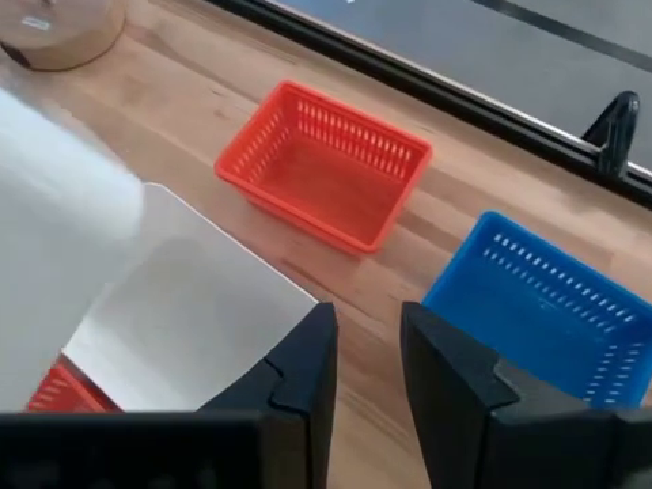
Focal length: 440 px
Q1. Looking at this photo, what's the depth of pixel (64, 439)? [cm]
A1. around 3.4 cm

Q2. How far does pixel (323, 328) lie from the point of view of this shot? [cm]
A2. around 8.8 cm

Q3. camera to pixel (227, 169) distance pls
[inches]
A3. around 15.0 in

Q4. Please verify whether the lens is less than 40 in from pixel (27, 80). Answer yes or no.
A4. yes

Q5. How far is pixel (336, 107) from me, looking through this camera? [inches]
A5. around 15.9 in

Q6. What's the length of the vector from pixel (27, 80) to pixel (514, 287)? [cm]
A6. around 56.4 cm

